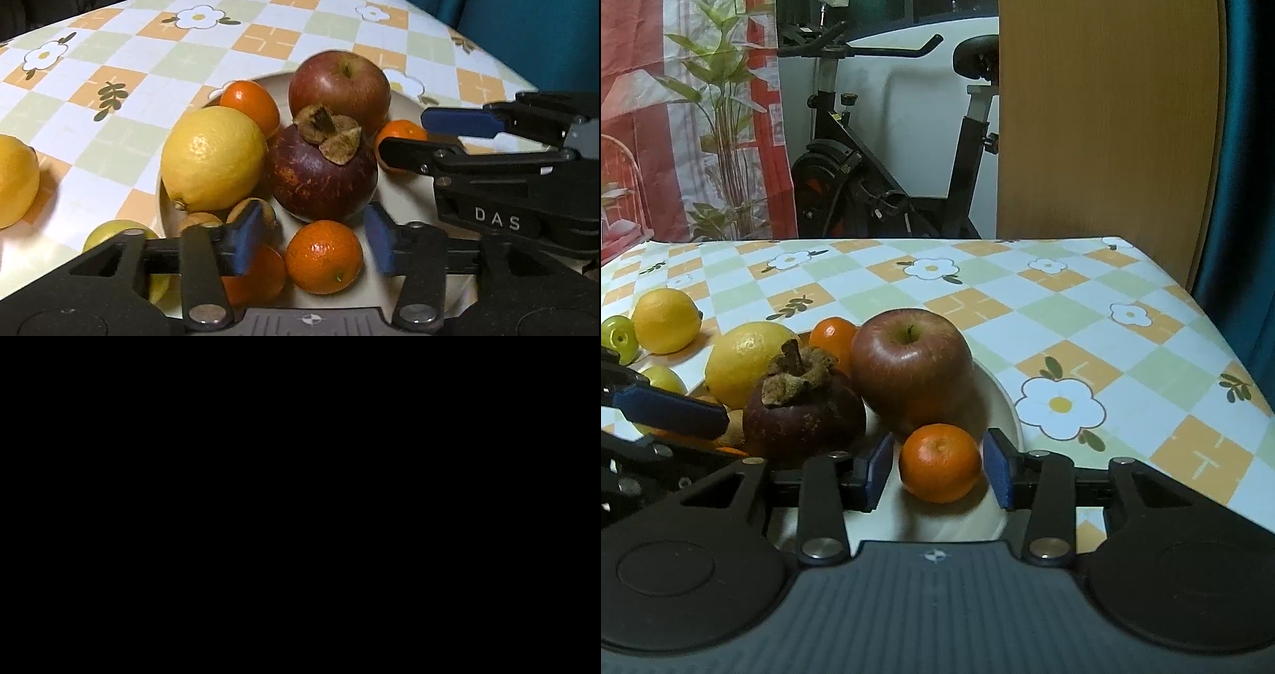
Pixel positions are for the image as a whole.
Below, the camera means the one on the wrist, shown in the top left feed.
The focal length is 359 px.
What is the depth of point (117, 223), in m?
0.148
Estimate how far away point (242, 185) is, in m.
0.180
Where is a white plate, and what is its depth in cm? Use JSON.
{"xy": [399, 195], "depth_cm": 22.4}
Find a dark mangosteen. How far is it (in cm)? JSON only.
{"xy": [320, 174], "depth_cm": 16.9}
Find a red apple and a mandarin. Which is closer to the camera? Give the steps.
Red apple: pixel (339, 86), depth: about 21.3 cm
Mandarin: pixel (323, 258), depth: about 15.2 cm
Compare the depths: 15.2 < 21.3
Closer to the camera: mandarin
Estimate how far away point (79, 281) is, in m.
0.060
